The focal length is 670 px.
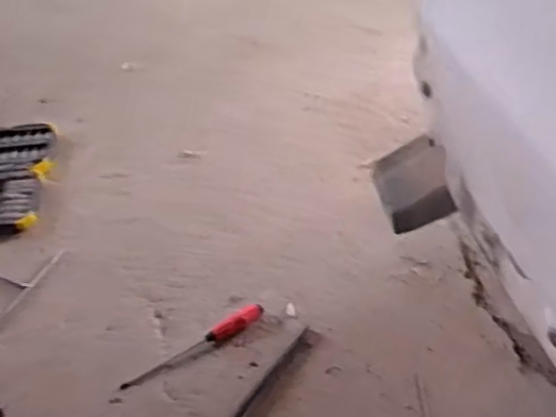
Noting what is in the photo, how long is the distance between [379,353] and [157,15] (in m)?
1.255

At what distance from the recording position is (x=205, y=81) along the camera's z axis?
1.927m

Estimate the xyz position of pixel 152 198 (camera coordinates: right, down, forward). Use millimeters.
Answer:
(-256, -21, 1411)

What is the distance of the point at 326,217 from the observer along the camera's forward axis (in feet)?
4.291

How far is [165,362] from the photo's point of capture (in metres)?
1.155

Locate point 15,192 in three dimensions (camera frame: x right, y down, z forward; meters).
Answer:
(-0.551, -0.035, 1.476)

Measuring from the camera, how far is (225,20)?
6.580ft

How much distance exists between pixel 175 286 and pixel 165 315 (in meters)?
0.067

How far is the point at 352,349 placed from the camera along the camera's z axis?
3.729 feet

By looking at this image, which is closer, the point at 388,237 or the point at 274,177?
the point at 388,237

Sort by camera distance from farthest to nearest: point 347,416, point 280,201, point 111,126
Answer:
point 111,126 > point 280,201 > point 347,416

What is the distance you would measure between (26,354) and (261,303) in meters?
0.412

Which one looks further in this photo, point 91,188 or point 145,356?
point 91,188

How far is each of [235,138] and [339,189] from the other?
12.82 inches

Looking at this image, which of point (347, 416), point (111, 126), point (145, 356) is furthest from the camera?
point (111, 126)

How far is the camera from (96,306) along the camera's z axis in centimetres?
124.0

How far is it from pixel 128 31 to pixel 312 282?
96.8 cm

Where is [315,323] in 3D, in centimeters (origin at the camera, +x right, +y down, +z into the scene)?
(6.9, 20.7, 119.1)

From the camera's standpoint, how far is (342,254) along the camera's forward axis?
49.96 inches

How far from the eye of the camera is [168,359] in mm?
1160

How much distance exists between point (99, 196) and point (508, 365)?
2.865 feet

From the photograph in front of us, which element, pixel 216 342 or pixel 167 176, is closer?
pixel 216 342

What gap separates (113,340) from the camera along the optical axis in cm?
122.0
